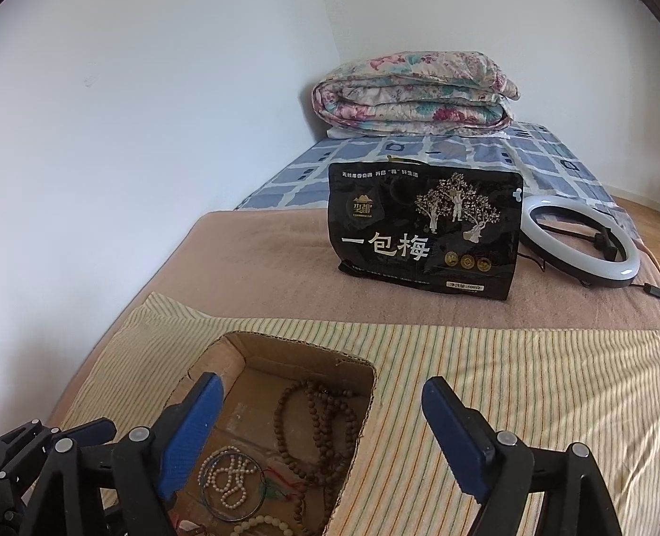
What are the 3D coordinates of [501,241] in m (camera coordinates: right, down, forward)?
(0.187, -0.033, 0.280)

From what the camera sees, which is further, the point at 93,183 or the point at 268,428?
the point at 93,183

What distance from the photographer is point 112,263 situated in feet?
1.46

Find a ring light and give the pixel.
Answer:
(630, 261)

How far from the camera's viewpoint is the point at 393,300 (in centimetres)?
35.3

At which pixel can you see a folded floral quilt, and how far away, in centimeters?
(412, 95), 87.6 centimeters

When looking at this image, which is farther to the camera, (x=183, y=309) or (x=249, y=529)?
(x=183, y=309)

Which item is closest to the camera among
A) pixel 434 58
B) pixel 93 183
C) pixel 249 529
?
pixel 249 529

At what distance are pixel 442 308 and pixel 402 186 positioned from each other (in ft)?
0.49

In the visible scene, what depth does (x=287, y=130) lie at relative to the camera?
0.94 meters

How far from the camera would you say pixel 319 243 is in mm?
483

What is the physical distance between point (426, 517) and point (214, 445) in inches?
8.28

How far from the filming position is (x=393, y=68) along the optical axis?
31.91 inches

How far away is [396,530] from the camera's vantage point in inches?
6.03

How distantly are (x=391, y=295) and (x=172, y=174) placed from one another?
0.53 meters

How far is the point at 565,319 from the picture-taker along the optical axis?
266 mm

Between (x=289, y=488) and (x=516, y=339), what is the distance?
0.27 metres

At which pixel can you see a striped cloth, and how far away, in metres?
(530, 394), 0.212 metres

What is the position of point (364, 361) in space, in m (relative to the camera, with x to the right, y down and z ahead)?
(0.027, 0.072, 0.217)

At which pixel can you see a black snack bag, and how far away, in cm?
(425, 231), 33.1 cm

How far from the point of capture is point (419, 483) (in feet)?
0.59
